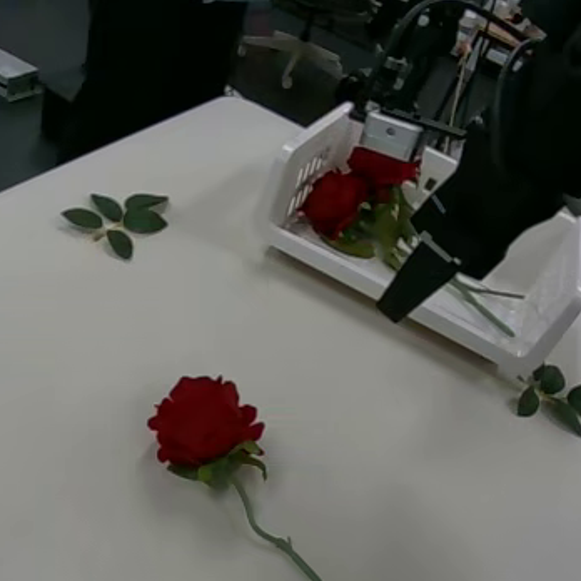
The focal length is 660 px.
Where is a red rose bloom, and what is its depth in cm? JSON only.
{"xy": [334, 201], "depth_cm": 79.6}
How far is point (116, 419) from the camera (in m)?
0.536
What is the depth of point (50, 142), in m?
2.352
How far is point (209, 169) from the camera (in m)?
0.908
